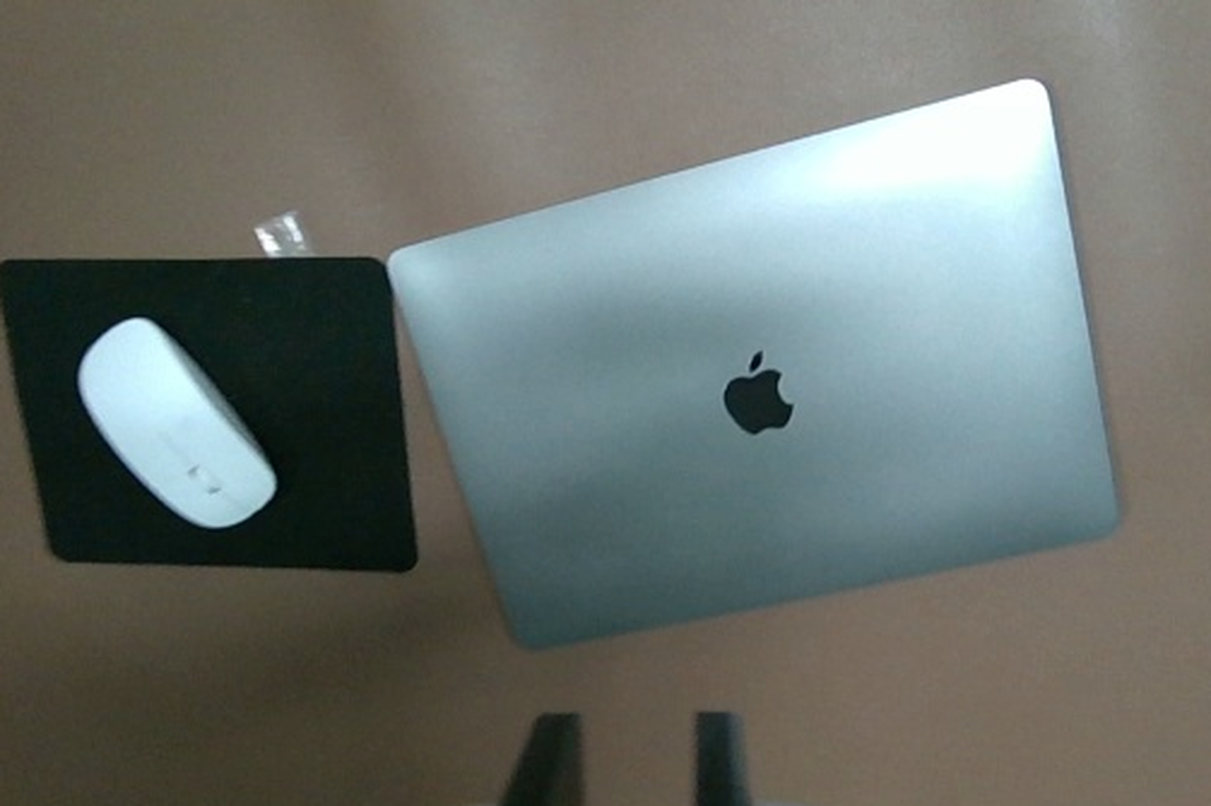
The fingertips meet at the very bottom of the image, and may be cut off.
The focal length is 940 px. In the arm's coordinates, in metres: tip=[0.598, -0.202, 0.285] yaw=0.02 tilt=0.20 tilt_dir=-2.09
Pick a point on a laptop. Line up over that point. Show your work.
Laptop: pixel (793, 369)
Going straight down, the gripper lands at: (736, 391)
Gap right in the image ~ 0.026 m
Gap up in the image ~ 0.010 m
Image right, in the arm's axes = (cos(yaw), sin(yaw)) = (cos(0.02), sin(0.02)) = (1.000, 0.020)
Image up, in the arm's axes = (-sin(yaw), cos(yaw)) = (-0.020, 1.000)
Move = gap right * image right + gap up * image up = 0.026 * (1.000, 0.020) + 0.010 * (-0.020, 1.000) = (0.026, 0.011) m
New position = tip + move = (0.598, -0.202) + (0.026, 0.011) = (0.624, -0.191) m
Length of the move = sqrt(0.026**2 + 0.011**2) = 0.028 m
Lined up to begin with (within 0.02 m)? 0.028 >= 0.02, so no
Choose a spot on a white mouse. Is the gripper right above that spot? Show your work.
White mouse: pixel (155, 405)
Going straight down, the gripper lands at: (736, 391)
Gap right in the image ~ -0.279 m
Gap up in the image ~ -0.003 m
Image right, in the arm's axes = (cos(yaw), sin(yaw)) = (cos(0.02), sin(0.02)) = (1.000, 0.020)
Image up, in the arm's axes = (-sin(yaw), cos(yaw)) = (-0.020, 1.000)
Move = gap right * image right + gap up * image up = -0.279 * (1.000, 0.020) + (-0.003) * (-0.020, 1.000) = (-0.279, -0.009) m
New position = tip + move = (0.598, -0.202) + (-0.279, -0.009) = (0.319, -0.211) m
Length of the move = sqrt((-0.279)**2 + (-0.009)**2) = 0.279 m
Lined up (within 0.02 m)? 0.279 >= 0.02, so no
